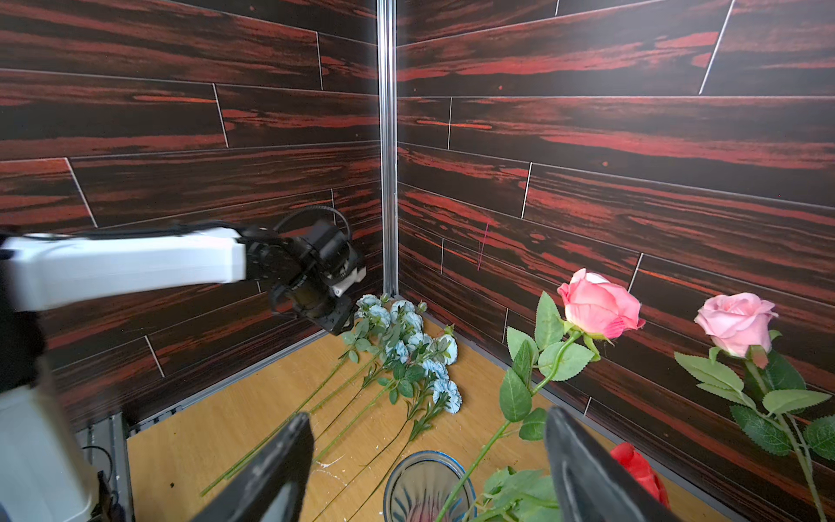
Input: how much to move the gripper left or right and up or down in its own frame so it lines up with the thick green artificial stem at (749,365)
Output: It's 33.2 centimeters right and 13.6 centimeters down.
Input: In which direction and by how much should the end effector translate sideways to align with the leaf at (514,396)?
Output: From here, 9.6 centimeters right.
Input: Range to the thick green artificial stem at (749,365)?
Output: Approximately 29.7 centimeters.
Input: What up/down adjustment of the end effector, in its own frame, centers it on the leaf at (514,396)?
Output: The gripper should go 17.3 centimeters down.
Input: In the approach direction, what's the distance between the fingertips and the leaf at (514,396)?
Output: Something like 15.6 centimeters.
